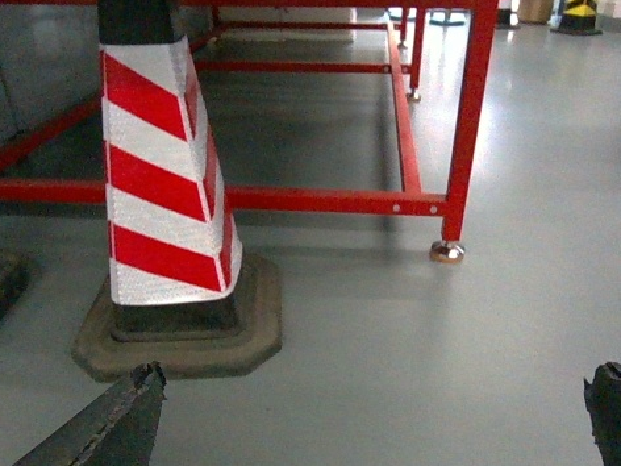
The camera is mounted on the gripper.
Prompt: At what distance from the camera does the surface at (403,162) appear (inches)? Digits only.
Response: 53.2

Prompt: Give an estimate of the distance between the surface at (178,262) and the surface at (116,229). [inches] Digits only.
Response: 4.3

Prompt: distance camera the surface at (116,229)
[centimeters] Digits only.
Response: 84.6

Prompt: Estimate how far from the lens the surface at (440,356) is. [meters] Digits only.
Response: 0.922

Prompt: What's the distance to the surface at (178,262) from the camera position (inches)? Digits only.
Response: 34.4

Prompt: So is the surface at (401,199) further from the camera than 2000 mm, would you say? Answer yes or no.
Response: No.

